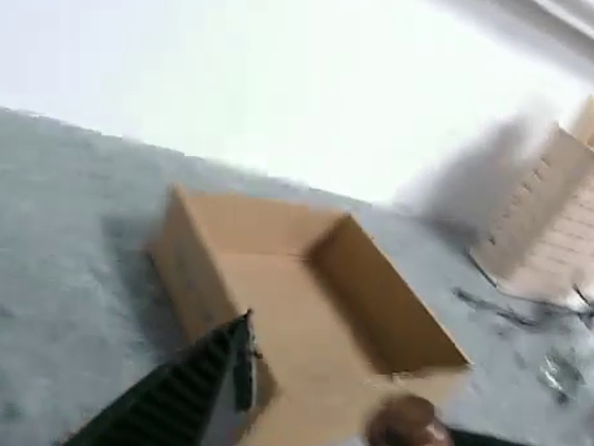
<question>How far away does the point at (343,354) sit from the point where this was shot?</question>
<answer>14.8 in</answer>
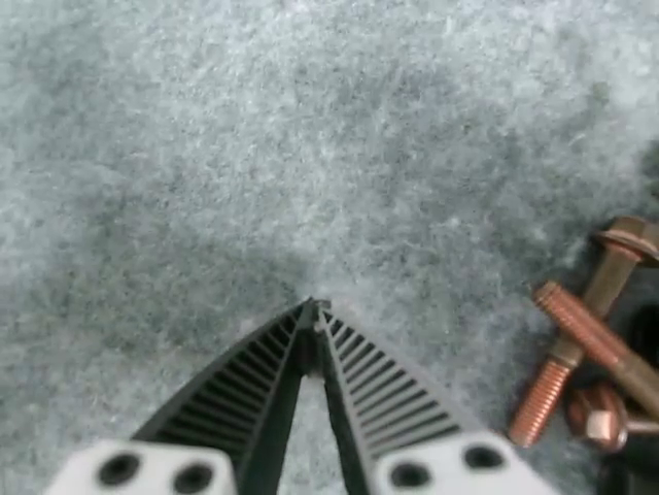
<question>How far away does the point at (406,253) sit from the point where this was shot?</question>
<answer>6.0 in</answer>
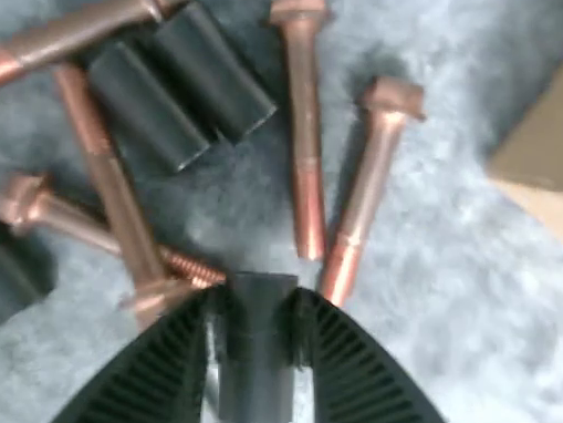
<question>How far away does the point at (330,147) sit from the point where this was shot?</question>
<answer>5.6 in</answer>
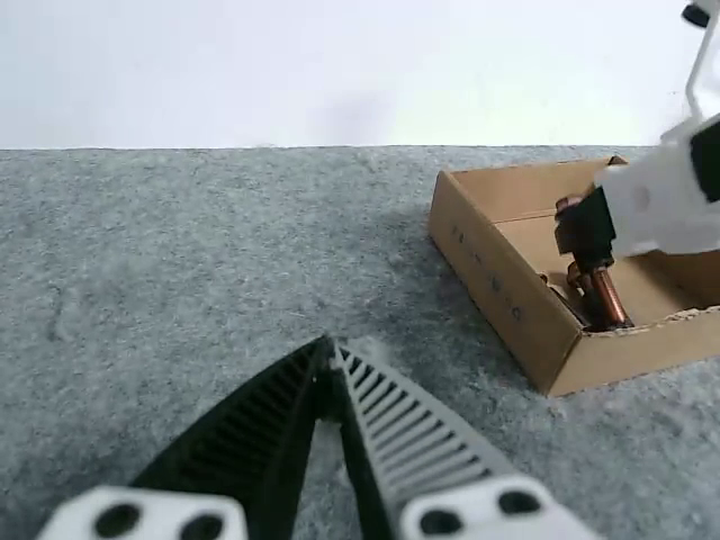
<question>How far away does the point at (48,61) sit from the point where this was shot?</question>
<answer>15.0 in</answer>
